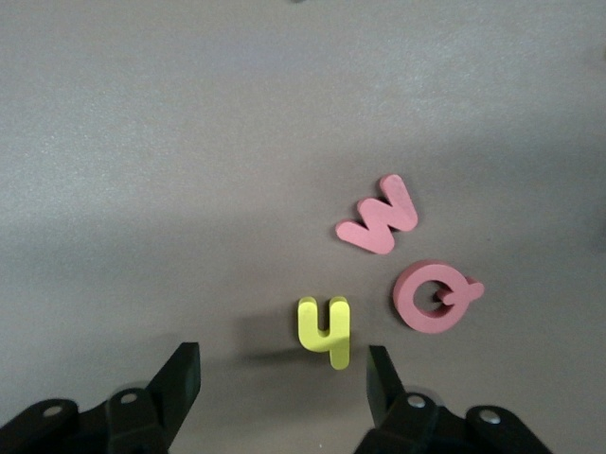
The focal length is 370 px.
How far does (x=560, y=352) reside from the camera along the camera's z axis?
17.6 cm

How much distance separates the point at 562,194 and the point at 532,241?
2.4 cm

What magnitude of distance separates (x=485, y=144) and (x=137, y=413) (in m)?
0.163

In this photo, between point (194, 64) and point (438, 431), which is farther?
point (194, 64)

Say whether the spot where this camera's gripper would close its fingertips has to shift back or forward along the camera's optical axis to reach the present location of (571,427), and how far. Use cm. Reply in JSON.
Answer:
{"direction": "forward", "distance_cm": 1.9}

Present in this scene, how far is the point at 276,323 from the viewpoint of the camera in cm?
17.2

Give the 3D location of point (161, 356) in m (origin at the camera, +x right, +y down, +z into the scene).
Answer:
(-0.069, 0.060, 0.174)

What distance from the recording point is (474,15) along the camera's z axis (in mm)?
148

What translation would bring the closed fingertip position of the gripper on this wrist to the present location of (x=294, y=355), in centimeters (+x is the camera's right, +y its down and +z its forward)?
(0.5, -0.3, 1.1)

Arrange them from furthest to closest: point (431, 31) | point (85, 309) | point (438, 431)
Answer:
point (85, 309)
point (431, 31)
point (438, 431)

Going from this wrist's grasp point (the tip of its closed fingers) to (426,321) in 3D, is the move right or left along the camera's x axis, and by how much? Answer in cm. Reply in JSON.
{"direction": "right", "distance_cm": 6.5}

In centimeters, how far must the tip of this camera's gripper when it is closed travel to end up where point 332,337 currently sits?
2.7

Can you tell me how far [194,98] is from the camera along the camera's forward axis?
0.501 ft

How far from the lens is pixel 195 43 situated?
14.9cm

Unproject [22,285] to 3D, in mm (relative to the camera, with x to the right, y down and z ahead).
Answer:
(-130, 25, 167)

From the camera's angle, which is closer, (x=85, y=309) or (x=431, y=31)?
(x=431, y=31)

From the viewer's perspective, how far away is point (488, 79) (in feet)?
0.501

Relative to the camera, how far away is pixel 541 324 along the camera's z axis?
0.569 ft

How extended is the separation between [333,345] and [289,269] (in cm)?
4.1

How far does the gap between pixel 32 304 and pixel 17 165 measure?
2.50 inches

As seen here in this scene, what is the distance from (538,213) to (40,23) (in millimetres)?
225

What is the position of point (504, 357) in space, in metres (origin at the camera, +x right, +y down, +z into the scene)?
(0.096, 0.061, 0.176)

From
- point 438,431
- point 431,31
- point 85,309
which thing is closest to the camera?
point 438,431

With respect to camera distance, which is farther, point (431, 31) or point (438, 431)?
point (431, 31)

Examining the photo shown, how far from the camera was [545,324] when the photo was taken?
0.174m

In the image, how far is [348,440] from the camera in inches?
7.23

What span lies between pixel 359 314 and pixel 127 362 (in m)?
0.113
